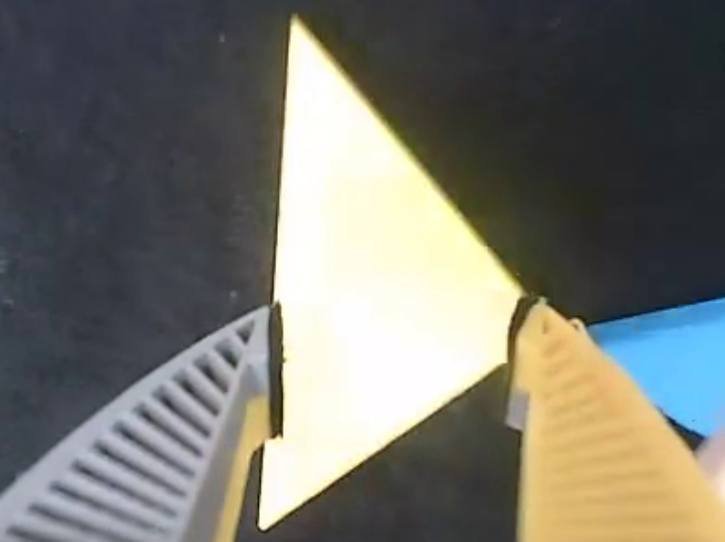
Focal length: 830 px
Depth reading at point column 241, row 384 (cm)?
11.2
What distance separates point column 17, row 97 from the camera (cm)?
13.7
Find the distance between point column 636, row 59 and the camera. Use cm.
14.0
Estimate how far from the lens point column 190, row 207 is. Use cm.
14.8
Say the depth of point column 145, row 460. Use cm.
9.5
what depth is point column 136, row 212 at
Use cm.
14.8
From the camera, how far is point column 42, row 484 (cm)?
9.0
